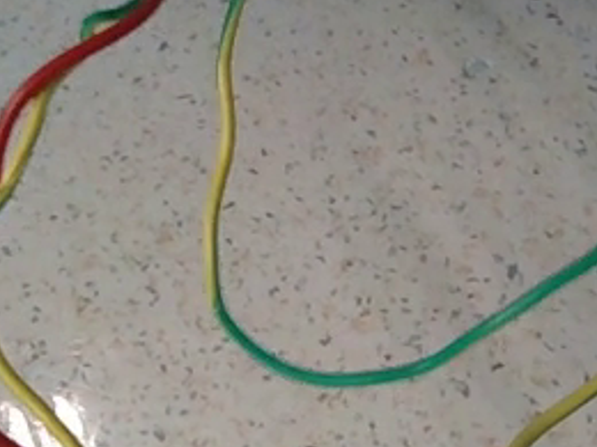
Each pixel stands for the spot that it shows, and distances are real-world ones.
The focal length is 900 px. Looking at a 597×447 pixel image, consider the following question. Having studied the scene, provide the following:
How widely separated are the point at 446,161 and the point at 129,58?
0.129m

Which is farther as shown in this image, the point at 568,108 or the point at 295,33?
the point at 295,33

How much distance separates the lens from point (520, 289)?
0.875 ft

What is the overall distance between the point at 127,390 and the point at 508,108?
15.2 cm

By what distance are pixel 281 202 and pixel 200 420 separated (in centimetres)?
7.4

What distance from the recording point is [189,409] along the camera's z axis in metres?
0.282

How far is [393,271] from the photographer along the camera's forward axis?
0.918 ft

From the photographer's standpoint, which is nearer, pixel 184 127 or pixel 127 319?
pixel 127 319

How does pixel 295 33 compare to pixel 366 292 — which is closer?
pixel 366 292

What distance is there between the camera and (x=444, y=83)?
29.8cm

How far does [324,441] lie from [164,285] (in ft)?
0.248

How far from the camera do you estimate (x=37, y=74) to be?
1.103ft

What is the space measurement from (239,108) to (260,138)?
0.015m

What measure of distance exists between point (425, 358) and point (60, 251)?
0.133 metres

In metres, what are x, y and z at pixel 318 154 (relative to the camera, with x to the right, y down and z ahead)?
(0.007, -0.023, 0.302)

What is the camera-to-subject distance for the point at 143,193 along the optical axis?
1.034 ft

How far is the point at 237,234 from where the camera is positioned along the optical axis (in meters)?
0.300

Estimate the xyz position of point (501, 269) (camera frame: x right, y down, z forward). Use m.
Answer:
(0.062, 0.014, 0.271)

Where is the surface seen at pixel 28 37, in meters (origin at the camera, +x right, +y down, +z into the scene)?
(-0.105, -0.073, 0.356)

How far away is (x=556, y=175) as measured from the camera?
0.906 ft

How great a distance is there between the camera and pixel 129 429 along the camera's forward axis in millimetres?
285
